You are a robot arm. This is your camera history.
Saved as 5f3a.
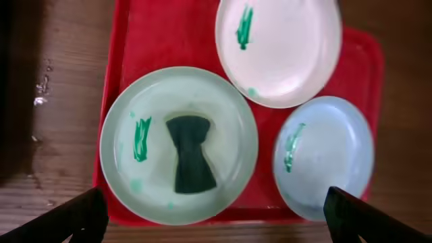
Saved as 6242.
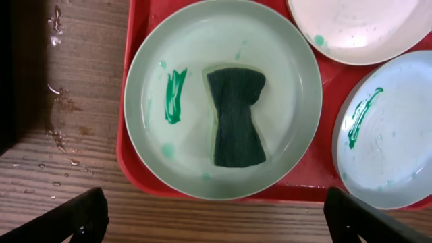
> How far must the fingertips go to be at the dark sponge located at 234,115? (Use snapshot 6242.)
Roughly 110 millimeters.
